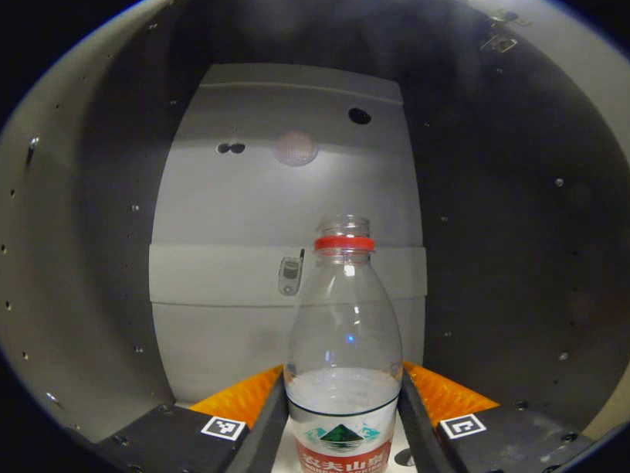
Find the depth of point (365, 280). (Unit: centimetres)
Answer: It's about 11.2 centimetres away.
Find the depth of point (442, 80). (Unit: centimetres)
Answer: It's about 24.6 centimetres away.
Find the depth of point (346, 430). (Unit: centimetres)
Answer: It's about 8.0 centimetres away.
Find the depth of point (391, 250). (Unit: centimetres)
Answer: It's about 29.1 centimetres away.
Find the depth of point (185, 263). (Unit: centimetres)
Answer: It's about 24.5 centimetres away.
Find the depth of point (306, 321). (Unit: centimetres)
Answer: It's about 10.9 centimetres away.
